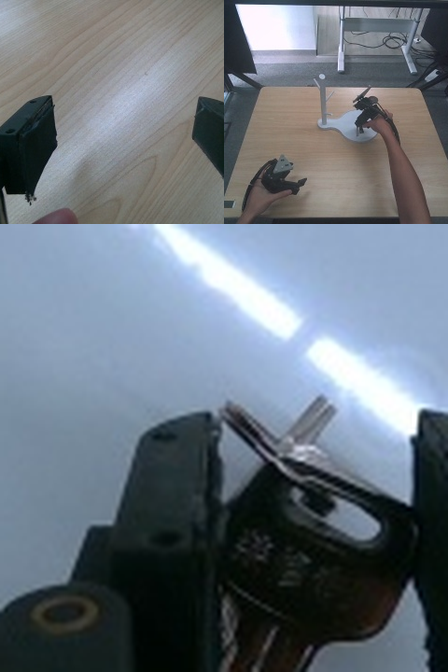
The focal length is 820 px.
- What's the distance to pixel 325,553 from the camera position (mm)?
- 101 millimeters
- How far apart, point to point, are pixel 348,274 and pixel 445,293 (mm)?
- 18 millimeters
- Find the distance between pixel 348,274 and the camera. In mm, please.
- 151 millimeters
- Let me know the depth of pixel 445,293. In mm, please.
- 150 millimeters
